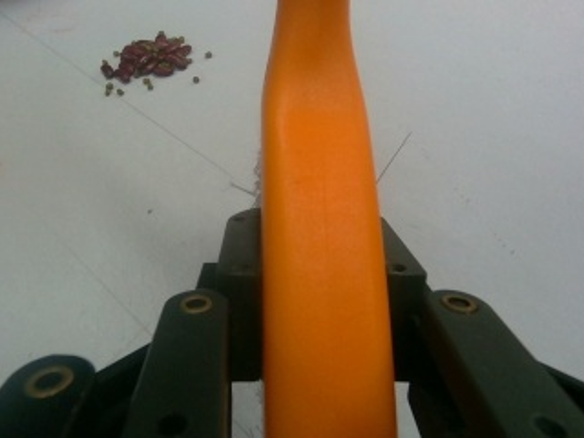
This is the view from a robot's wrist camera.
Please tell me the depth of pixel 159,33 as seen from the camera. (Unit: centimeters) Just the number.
30.3
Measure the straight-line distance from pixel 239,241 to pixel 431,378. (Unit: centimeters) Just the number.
4.8
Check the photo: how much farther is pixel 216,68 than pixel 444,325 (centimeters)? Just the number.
21.6
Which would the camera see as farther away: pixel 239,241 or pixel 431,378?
pixel 239,241
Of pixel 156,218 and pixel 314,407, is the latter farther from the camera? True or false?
False.
